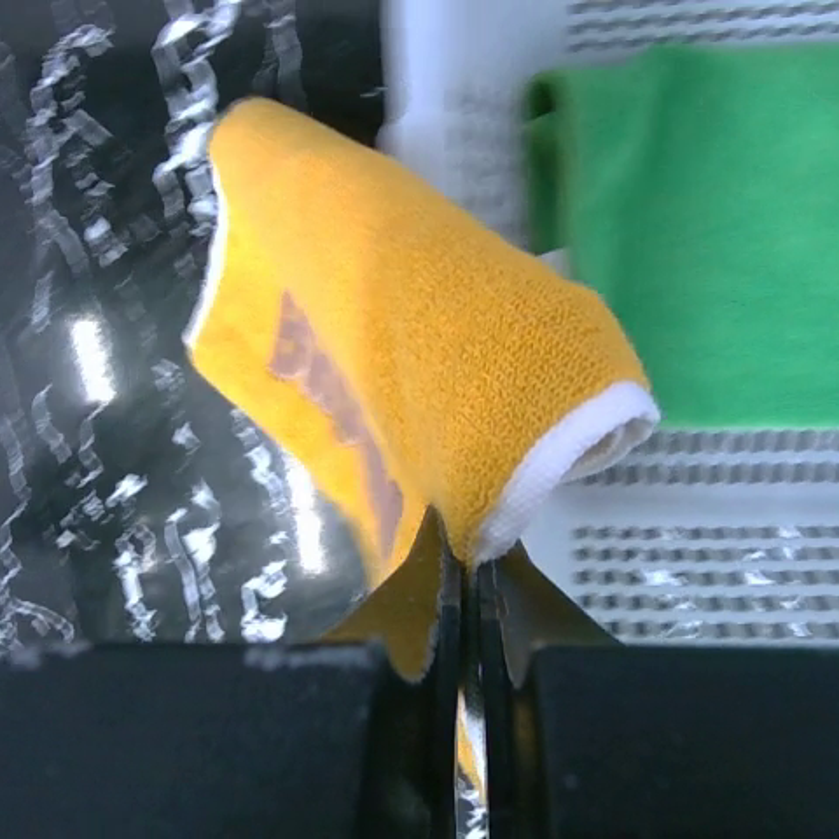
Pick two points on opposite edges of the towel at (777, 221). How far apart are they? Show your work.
Physical span ~ 14.5 cm
Opposite edges: (777, 48), (777, 427)
Span in the image = 427 - 48 = 379 px
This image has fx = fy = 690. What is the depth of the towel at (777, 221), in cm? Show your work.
Depth = focal length * physical span / span in the image = 690 * 14.5 / 379 = 26.4 cm
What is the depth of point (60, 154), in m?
0.31
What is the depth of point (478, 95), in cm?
21.0
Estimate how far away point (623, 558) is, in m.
0.34
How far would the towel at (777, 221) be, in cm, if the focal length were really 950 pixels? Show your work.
Depth = focal length * physical span / span in the image = 950 * 14.5 / 379 = 36.3 cm
